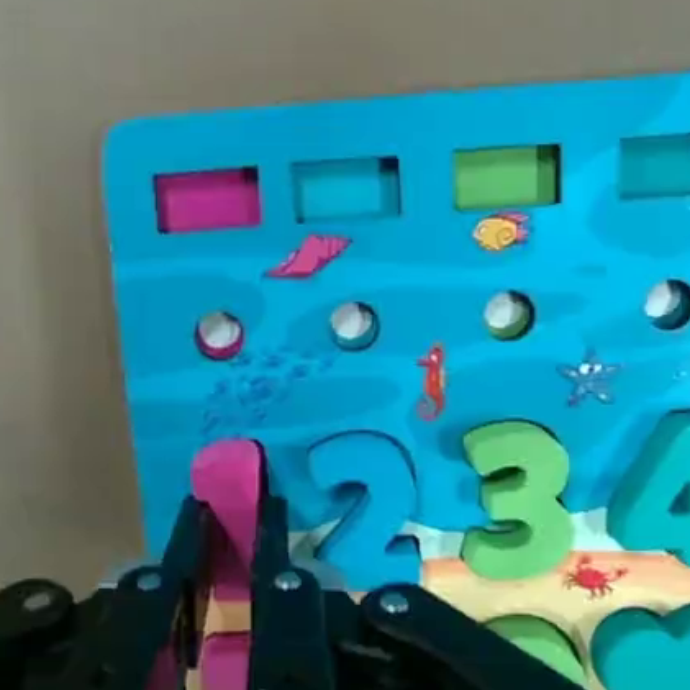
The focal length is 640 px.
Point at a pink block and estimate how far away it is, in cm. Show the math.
Position in the image: (226, 467)
Endpoints: (220, 598), (228, 439)
Apparent span = √((228 - 220)² + (598 - 439)²) = 159 px
Real span ≈ 4.1 cm
Distance from the camera = focal length × real span / apparent span = 640 × 4.1 / 159 = 16.5 cm
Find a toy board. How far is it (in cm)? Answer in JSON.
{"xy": [489, 315], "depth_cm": 16.7}
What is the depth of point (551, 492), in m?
0.16
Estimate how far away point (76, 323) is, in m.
0.17
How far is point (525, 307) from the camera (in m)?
0.17
